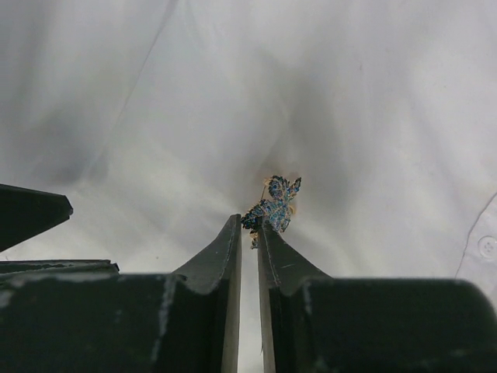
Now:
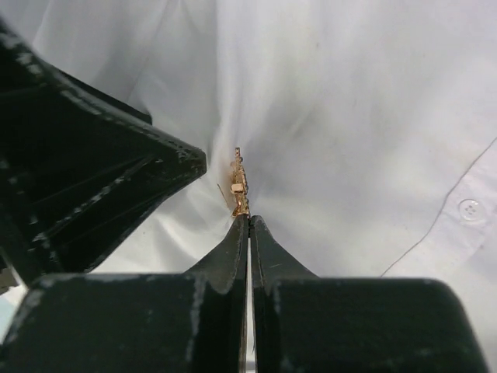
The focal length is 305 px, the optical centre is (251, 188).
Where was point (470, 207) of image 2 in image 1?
[488, 244]
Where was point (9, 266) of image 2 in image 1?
moved
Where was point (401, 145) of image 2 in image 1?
[422, 183]
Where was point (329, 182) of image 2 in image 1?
[348, 222]
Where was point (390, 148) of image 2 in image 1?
[411, 186]
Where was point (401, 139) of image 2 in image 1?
[422, 177]
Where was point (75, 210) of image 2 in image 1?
moved
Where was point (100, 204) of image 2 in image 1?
moved
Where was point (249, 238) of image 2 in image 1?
on the gripper
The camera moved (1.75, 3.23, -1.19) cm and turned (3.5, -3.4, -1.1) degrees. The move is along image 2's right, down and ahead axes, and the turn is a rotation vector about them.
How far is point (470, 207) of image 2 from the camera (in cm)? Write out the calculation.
Same point in image 1: (488, 244)
Lens distortion: small
Corrected for the turn = (488, 244) rotated by (-3.5, 3.4, 1.1) degrees = (521, 272)
Parallax in y = 272 − 207 = 65 px
Pixels from centre = 272 − 188 = 84 px
Depth = (focal length × move down − pixels from centre × move ahead) ÷ parallax = (305 × 3.23 − 84 × (-1.19)) ÷ 65 = (985.15 − (-99.96)) ÷ 65 = 1085.11 ÷ 65 = 16.7 cm
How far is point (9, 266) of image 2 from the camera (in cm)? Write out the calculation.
Same point in image 1: it moved, so can't triangulate
Estimated depth ≈ 8.6 cm
